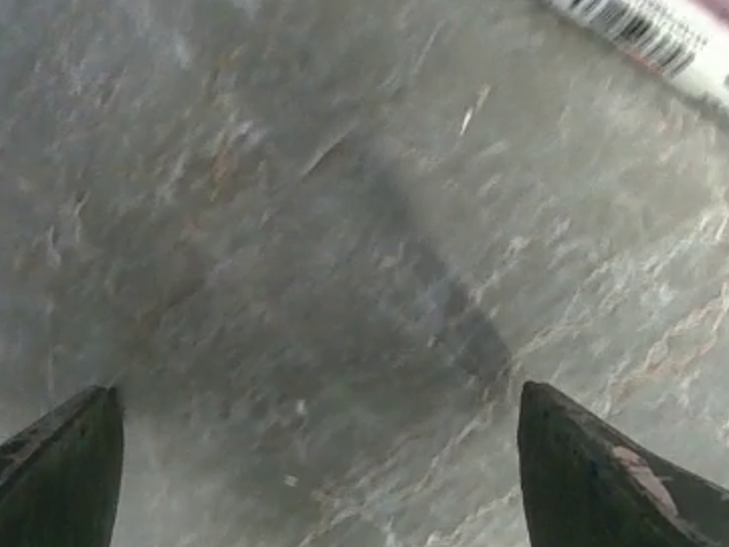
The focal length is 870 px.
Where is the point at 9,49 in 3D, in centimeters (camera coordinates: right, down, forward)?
(-5.2, -3.3, 12.7)

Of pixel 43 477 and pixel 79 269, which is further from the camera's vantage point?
pixel 79 269

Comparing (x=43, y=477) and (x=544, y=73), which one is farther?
(x=544, y=73)

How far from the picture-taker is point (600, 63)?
0.445 ft

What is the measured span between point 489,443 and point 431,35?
74 millimetres

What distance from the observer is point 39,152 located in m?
0.133

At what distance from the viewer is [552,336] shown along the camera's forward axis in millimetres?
153

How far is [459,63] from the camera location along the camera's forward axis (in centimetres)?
13.4

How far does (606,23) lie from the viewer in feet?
0.416

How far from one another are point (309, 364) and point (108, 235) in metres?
0.040

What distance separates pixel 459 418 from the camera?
0.158 metres

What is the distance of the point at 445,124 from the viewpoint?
137 mm

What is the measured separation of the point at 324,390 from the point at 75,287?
4.6 cm

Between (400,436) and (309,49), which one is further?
(400,436)

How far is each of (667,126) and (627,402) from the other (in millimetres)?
51

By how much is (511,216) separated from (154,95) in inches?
2.35

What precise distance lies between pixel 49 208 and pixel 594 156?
8.7cm

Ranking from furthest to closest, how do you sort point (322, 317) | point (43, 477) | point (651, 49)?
point (322, 317) → point (651, 49) → point (43, 477)

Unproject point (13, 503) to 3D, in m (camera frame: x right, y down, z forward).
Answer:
(-0.039, 0.025, 0.094)

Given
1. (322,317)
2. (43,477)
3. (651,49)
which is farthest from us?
(322,317)

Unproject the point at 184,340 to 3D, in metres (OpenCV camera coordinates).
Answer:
(-0.031, 0.011, 0.147)

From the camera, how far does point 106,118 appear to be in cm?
13.2

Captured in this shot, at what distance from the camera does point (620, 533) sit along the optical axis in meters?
0.097
